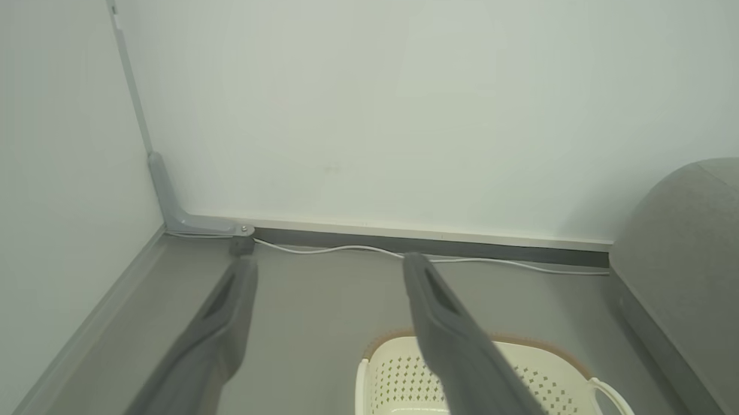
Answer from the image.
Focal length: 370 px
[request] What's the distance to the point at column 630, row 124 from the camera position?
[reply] 755 mm
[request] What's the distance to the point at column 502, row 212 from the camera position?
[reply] 873 mm
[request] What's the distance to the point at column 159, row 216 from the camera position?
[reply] 819 mm
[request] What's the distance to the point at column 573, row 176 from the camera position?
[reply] 822 mm
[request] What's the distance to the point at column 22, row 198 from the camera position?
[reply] 458 mm
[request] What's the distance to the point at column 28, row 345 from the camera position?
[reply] 466 mm
